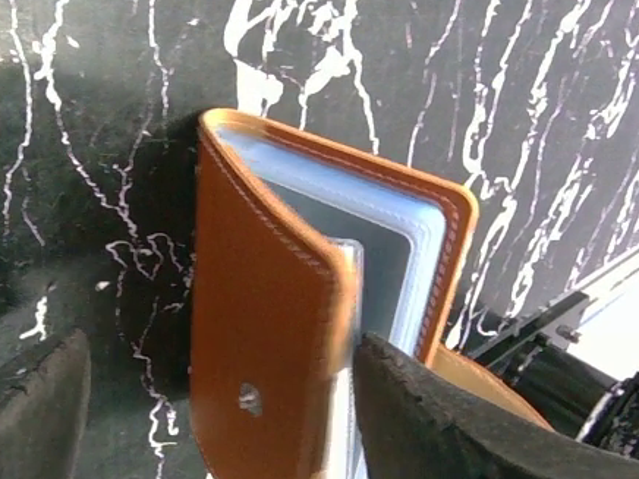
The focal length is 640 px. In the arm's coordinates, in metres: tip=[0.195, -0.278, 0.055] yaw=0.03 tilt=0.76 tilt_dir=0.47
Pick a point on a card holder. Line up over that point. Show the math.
Card holder: pixel (345, 186)
Spot straight below the gripper: (217, 337)
Gap right in the image: about 0.055 m
Gap up in the image: about 0.018 m
Image right, in the arm's axes = (cos(yaw), sin(yaw)) = (cos(0.03), sin(0.03)) = (1.000, 0.030)
Image up, in the arm's axes = (-sin(yaw), cos(yaw)) = (-0.030, 1.000)
Move = gap right * image right + gap up * image up = 0.055 * (1.000, 0.030) + 0.018 * (-0.030, 1.000) = (0.054, 0.020) m
New position = tip + move = (0.195, -0.278) + (0.054, 0.020) = (0.249, -0.258) m
Length of the move = sqrt(0.054^2 + 0.020^2) = 0.058 m
Lined up before the move (within 0.02 m)? 0.058 >= 0.02, so no
